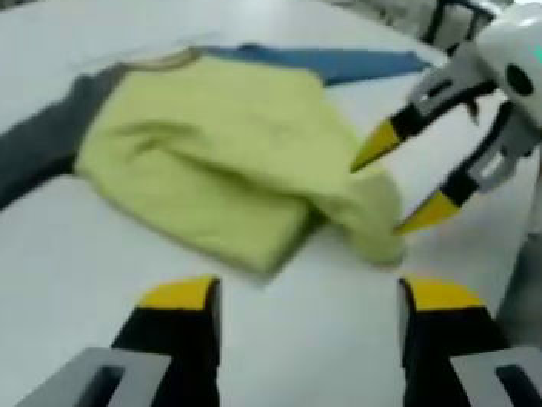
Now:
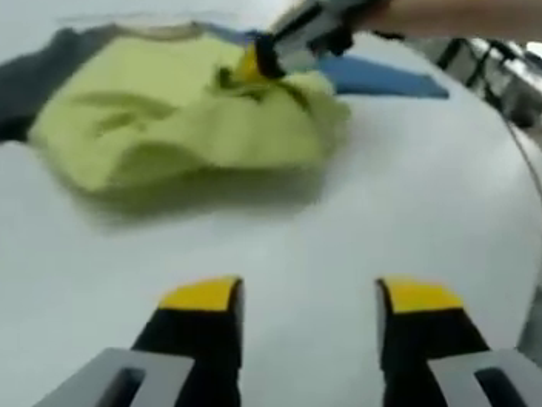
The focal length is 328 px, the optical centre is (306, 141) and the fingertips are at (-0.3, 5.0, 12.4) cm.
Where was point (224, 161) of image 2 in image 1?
[241, 164]
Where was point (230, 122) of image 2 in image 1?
[242, 131]
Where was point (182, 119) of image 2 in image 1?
[201, 135]
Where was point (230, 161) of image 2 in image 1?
[246, 163]
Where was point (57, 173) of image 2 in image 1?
[108, 199]
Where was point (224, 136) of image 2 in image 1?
[240, 145]
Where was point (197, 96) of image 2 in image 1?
[209, 112]
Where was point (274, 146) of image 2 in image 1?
[286, 146]
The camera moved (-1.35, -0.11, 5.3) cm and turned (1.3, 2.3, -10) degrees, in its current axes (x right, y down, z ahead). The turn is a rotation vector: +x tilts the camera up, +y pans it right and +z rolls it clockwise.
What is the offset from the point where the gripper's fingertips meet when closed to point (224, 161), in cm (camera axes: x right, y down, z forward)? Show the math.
Match in image 1: (241, 164)
Lens distortion: small
With the camera's turn undone = (241, 164) rotated by (-1.3, -2.3, 10) degrees = (223, 159)
Disparity in y = 159 − 161 = -2 px, too small to triangulate
Depth by eye ≈ 20.2 cm
Right of the camera ≈ -5.2 cm
Down from the camera ≈ 1.2 cm
From the fingertips = (right, down, depth) − fingertips = (-5.2, 1.2, 20.2) − (-0.3, 5.0, 12.4) = (-4.9, -3.8, 7.8) cm
Between the fingers? no
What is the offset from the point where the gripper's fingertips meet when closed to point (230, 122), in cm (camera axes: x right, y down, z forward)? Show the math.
Match in image 1: (242, 131)
Lens distortion: small
With the camera's turn undone = (242, 131) rotated by (-1.3, -2.3, 10) degrees = (230, 126)
Disparity in y = 126 − 122 = 4 px, too small to triangulate
Depth by eye ≈ 22.6 cm
Right of the camera ≈ -5.4 cm
Down from the camera ≈ -1.4 cm
From the fingertips = (right, down, depth) − fingertips = (-5.4, -1.4, 22.6) − (-0.3, 5.0, 12.4) = (-5.1, -6.4, 10.2) cm
Between the fingers? no
